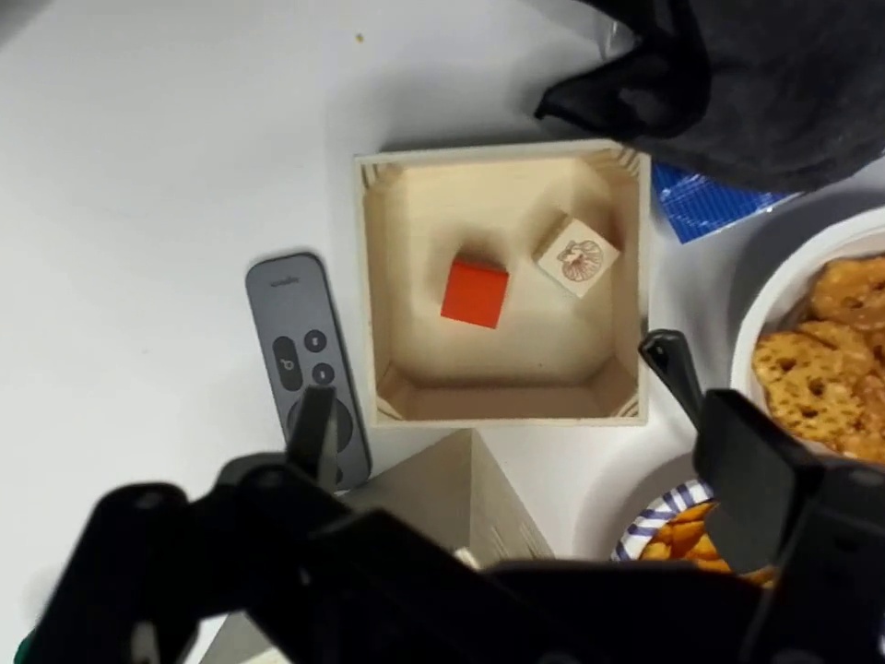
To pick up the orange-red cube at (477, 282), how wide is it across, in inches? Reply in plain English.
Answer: The span of the orange-red cube at (477, 282) from edge to edge is 1.2 in.
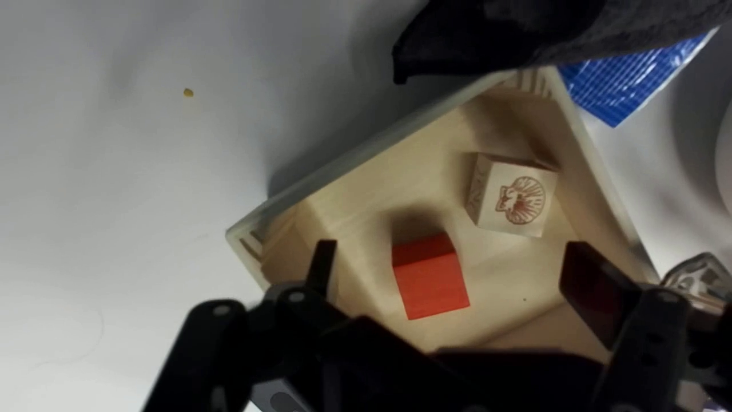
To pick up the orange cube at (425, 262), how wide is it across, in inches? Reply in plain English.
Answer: The span of the orange cube at (425, 262) from edge to edge is 1.2 in.
